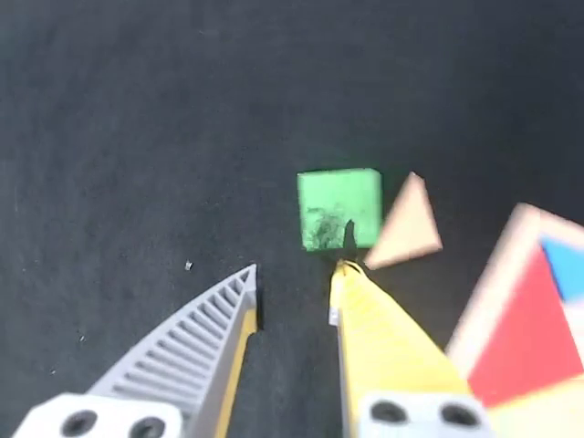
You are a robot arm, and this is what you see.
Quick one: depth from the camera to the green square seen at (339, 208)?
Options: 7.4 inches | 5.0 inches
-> 7.4 inches
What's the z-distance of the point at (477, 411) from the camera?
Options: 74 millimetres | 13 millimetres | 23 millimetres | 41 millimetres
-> 74 millimetres
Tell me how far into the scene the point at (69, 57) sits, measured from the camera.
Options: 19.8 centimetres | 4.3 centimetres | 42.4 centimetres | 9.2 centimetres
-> 19.8 centimetres
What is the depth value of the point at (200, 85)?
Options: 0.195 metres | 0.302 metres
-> 0.195 metres
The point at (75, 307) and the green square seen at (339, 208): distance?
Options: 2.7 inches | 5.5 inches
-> 5.5 inches
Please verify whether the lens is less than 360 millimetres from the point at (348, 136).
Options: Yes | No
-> Yes
